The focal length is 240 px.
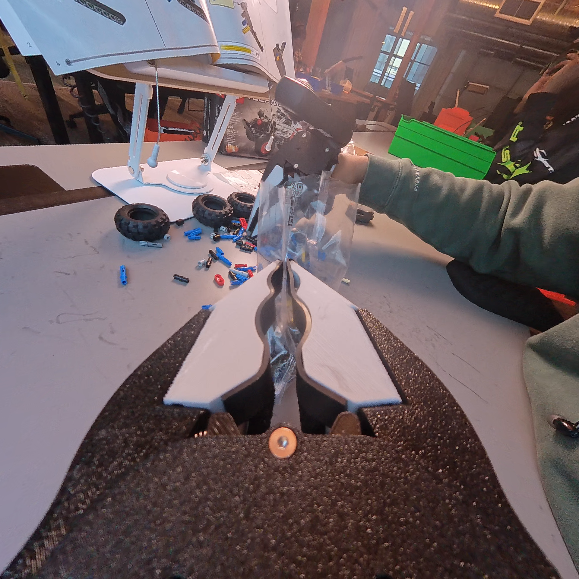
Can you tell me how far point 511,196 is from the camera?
0.36m

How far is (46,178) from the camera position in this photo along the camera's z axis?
325 millimetres

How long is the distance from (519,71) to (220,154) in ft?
21.93

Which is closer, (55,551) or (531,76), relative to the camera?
(55,551)

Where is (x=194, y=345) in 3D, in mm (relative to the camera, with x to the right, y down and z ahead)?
(-31, 19, 80)

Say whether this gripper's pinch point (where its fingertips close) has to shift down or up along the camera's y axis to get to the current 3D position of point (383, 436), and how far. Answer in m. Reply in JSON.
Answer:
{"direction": "down", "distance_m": 0.049}

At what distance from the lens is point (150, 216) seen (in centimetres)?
30.4

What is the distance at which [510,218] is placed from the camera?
353 mm

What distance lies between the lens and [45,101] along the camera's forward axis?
136.1 cm

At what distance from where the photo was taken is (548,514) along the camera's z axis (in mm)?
190

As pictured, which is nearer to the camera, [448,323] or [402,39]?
[448,323]

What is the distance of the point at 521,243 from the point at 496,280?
8.2 centimetres

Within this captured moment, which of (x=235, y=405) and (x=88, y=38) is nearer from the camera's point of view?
(x=235, y=405)

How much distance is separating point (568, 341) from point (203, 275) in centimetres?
40.4

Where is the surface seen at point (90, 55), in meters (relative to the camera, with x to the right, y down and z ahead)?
(-0.159, -0.187, 0.194)

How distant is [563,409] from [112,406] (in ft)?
1.15

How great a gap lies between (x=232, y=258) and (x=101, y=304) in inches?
5.66

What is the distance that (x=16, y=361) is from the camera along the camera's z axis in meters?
0.17

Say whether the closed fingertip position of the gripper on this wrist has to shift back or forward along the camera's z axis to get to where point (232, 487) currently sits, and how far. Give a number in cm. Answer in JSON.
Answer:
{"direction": "back", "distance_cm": 10.7}

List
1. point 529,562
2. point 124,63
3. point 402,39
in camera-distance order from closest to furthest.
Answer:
point 529,562 < point 124,63 < point 402,39

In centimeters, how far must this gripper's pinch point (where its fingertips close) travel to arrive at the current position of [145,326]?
14.9

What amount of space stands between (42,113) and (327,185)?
3.11 metres

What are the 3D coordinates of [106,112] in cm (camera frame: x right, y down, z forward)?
(-140.3, -135.7, 186.3)

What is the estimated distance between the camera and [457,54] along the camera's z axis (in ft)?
14.55

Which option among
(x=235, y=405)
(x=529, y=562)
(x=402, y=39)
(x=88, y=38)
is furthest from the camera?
(x=402, y=39)

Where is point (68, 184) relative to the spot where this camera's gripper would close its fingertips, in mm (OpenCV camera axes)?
(-299, -128, 176)

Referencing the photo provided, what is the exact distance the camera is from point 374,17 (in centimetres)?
373.7
